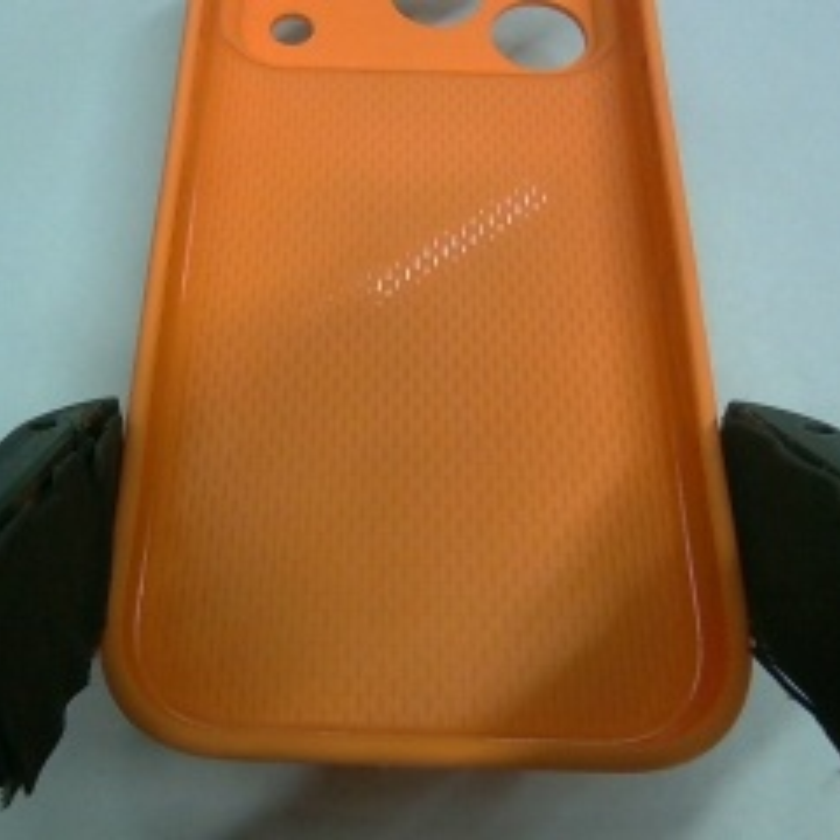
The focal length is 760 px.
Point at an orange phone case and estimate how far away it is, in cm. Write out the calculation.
Pixel: (425, 561)
Edge pixels: (134, 385), (708, 385)
Apparent size = 708 - 134 = 574 px
Actual size ≈ 6.7 cm
Distance = focal length × actual size / apparent size = 760 × 6.7 / 574 = 8.9 cm
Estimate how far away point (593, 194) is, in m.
0.103
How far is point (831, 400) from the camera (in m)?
0.128
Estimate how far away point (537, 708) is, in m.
0.081
